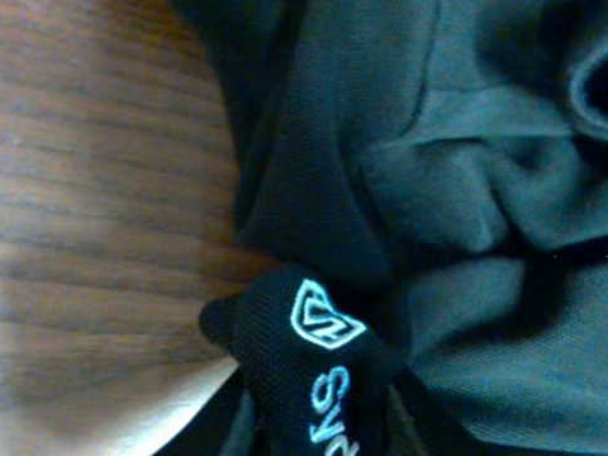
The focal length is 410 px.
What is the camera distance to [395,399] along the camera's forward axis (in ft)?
0.227

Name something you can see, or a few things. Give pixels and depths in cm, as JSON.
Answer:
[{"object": "pale printed emblem", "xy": [321, 322], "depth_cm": 7.9}]

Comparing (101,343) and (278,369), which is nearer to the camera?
(278,369)

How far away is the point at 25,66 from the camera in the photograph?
9.0cm

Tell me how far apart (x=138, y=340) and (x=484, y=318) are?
8.3 cm

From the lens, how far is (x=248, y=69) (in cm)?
9.1

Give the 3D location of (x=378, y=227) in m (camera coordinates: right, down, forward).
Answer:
(0.017, 0.000, 0.095)

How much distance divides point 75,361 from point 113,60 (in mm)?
70

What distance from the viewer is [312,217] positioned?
0.091 meters

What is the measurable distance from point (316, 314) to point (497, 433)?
0.055 metres

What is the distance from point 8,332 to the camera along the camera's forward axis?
0.300ft

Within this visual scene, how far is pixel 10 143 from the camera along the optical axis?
9.0 centimetres

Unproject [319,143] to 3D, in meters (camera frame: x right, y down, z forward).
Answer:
(0.003, -0.017, 0.085)

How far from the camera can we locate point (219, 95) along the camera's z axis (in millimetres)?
104

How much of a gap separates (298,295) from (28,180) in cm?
6.4

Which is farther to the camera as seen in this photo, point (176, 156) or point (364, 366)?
point (176, 156)

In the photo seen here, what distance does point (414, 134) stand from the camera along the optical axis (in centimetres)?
8.8
